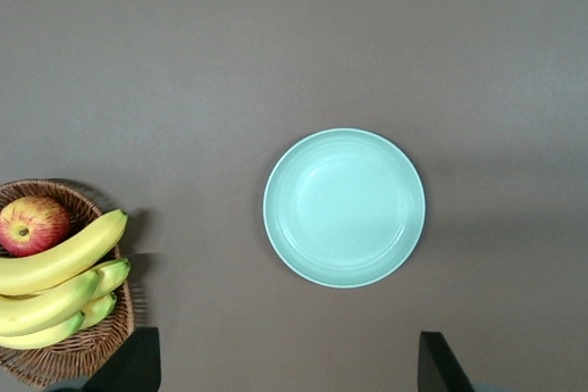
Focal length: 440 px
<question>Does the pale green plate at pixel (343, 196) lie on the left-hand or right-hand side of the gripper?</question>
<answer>Right</answer>
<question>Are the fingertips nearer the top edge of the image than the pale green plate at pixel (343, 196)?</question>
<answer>No</answer>
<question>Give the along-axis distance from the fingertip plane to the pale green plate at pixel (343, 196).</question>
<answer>0.398 metres</answer>
